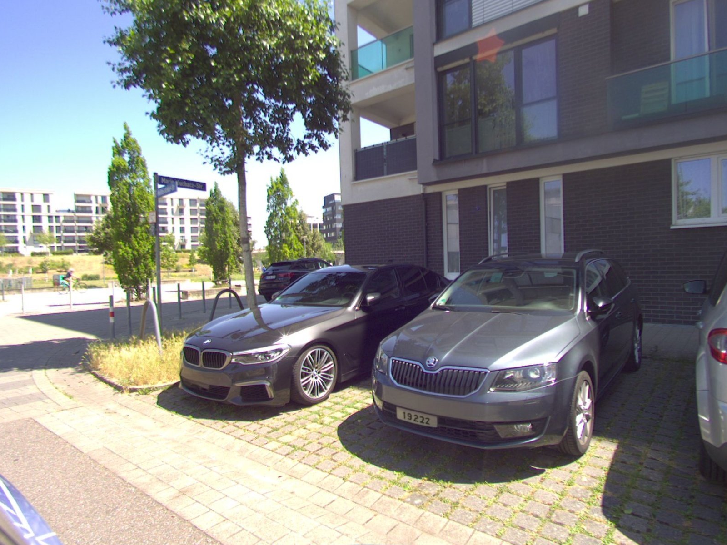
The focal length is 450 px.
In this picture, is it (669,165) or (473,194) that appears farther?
(473,194)

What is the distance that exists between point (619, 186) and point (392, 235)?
5630mm

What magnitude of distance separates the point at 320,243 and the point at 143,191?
33.0 metres

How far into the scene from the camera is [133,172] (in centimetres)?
2041

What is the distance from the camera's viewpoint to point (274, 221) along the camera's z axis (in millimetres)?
27246

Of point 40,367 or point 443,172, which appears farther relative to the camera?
point 443,172

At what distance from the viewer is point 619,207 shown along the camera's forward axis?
8.90 metres

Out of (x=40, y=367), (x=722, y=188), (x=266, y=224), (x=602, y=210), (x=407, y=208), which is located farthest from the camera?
(x=266, y=224)

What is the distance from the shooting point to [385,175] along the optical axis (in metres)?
12.7

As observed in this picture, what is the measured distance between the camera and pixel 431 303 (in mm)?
4921

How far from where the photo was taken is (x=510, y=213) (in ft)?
34.0

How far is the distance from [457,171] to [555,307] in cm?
556

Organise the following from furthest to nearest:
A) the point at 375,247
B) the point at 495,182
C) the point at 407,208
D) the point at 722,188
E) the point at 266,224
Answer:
1. the point at 266,224
2. the point at 375,247
3. the point at 407,208
4. the point at 495,182
5. the point at 722,188

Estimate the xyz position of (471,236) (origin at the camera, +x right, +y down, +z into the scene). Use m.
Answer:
(2.64, -0.84, 10.99)

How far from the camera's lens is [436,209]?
11.6m

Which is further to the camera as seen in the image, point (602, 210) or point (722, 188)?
point (602, 210)

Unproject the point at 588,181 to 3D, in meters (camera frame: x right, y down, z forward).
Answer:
(4.63, -1.81, 9.24)

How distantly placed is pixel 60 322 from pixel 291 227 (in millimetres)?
15369

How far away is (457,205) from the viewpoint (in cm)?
1131

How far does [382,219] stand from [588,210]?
5.38m

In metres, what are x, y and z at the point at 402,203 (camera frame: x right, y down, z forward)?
(1.08, -1.82, 12.27)

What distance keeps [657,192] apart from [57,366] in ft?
36.1

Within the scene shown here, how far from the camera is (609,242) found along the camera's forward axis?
906 centimetres
